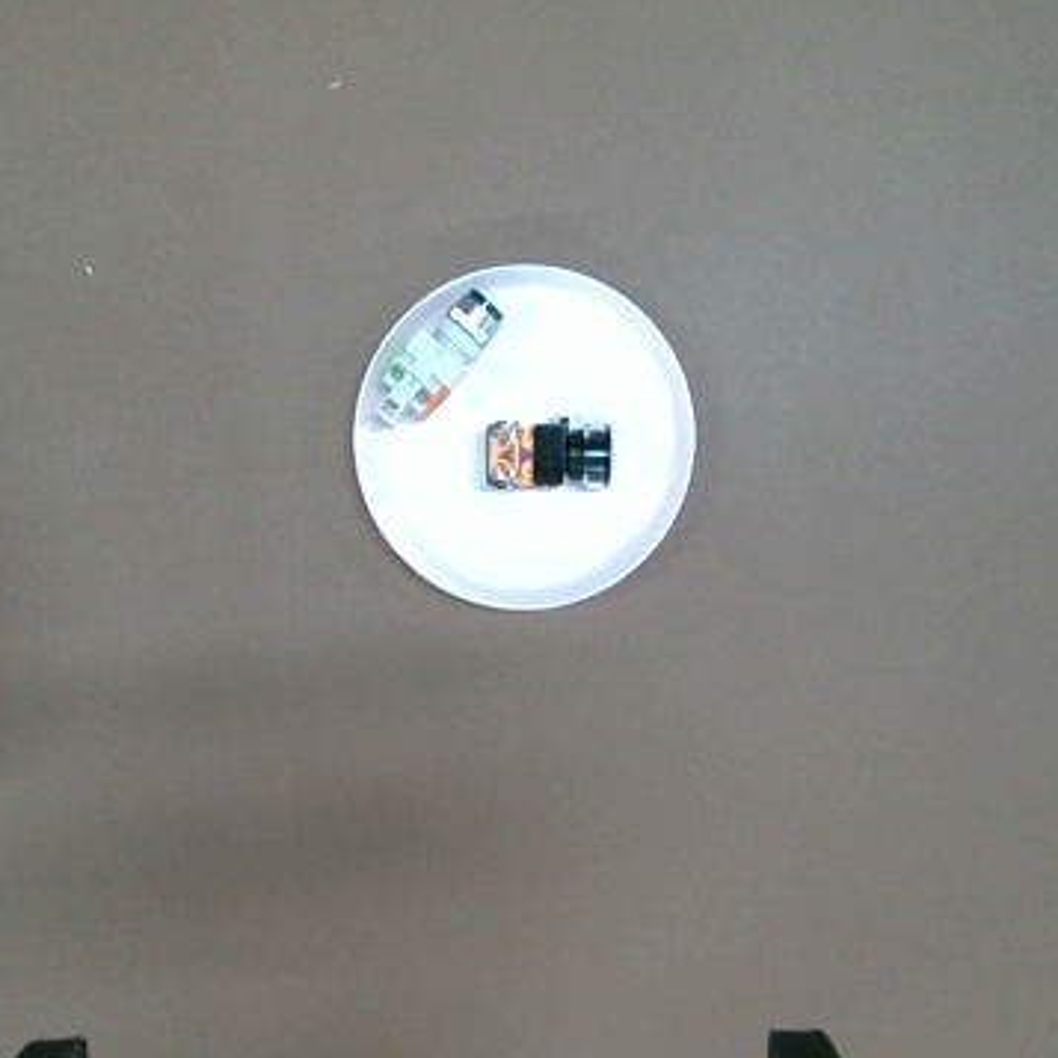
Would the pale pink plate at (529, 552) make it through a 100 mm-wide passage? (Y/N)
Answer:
N
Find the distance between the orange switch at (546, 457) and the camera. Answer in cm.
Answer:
Around 61.7 cm.
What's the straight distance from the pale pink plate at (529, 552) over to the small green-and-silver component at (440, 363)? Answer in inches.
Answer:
Around 4.6 in, point to point.
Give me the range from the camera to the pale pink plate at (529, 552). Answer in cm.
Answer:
Somewhere near 64.3 cm.
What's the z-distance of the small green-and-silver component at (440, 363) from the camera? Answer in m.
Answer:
0.598 m, roughly.
